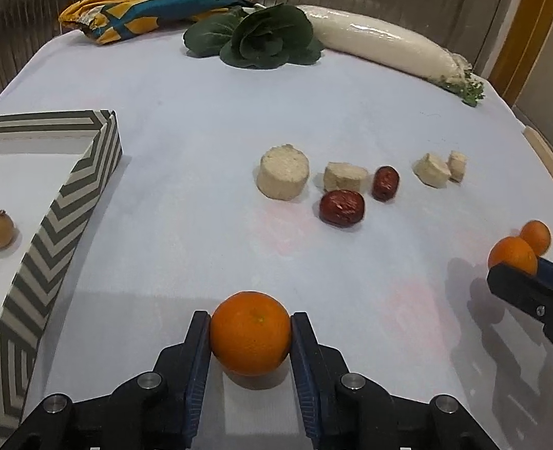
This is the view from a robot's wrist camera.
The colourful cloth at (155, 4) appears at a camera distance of 337 millimeters.
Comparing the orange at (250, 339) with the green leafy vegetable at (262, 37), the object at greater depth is the green leafy vegetable.
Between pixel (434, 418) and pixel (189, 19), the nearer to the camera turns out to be pixel (434, 418).
